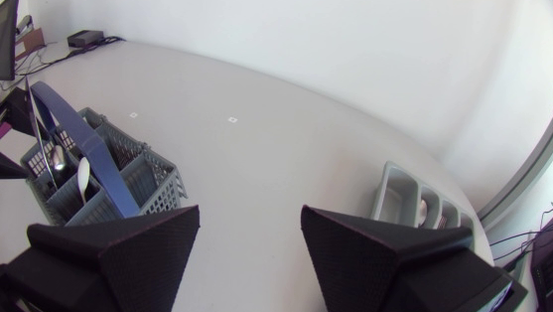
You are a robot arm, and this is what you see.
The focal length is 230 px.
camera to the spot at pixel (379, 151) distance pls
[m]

0.532 m, roughly.

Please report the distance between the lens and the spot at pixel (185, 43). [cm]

Estimated at 71.0 cm.

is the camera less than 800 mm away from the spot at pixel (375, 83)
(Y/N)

Y

